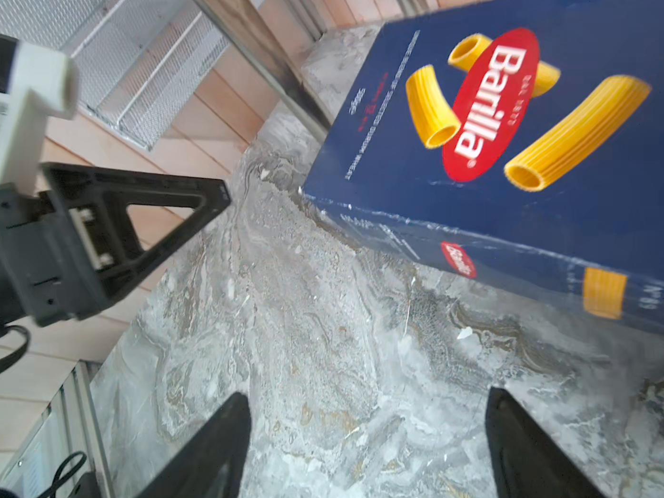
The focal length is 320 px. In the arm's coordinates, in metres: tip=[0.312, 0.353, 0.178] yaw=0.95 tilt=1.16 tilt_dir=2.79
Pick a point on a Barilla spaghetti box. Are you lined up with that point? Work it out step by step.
Barilla spaghetti box: pixel (576, 145)
Spot straight below the gripper: (485, 438)
Error right in the image ~ 0.086 m
Error up in the image ~ 0.085 m
Image right, in the arm's axes = (cos(yaw), sin(yaw)) = (cos(0.95), sin(0.95)) = (0.582, 0.813)
Image up, in the arm's axes = (-sin(yaw), cos(yaw)) = (-0.813, 0.582)
Move = error right * image right + error up * image up = 0.086 * (0.582, 0.813) + 0.085 * (-0.813, 0.582) = (-0.019, 0.119) m
Goal = tip + move = (0.312, 0.353) + (-0.019, 0.119) = (0.293, 0.472) m
Distance to move = sqrt((-0.019)**2 + 0.119**2) = 0.121 m
Lined up (within 0.02 m)? 0.121 >= 0.02, so no
